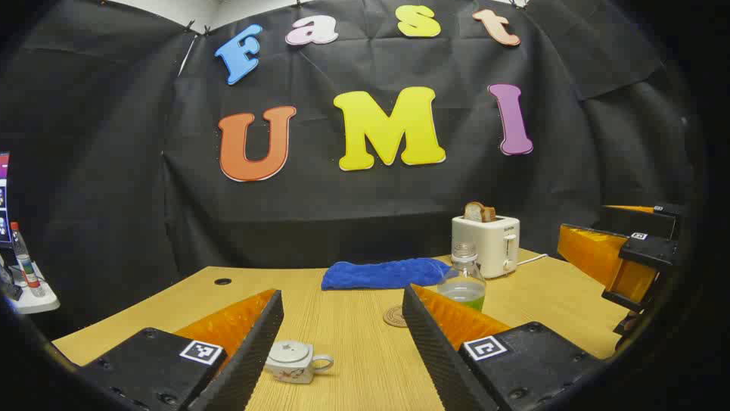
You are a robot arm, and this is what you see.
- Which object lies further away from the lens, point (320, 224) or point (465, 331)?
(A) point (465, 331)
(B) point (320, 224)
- B
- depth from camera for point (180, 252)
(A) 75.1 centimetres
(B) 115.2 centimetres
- A
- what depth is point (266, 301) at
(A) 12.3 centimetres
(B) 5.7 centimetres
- A
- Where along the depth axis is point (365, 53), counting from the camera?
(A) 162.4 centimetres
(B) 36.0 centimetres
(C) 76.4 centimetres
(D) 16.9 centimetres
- C
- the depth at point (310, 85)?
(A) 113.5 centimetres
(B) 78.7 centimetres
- B
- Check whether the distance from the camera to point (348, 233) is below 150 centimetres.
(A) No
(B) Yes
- B
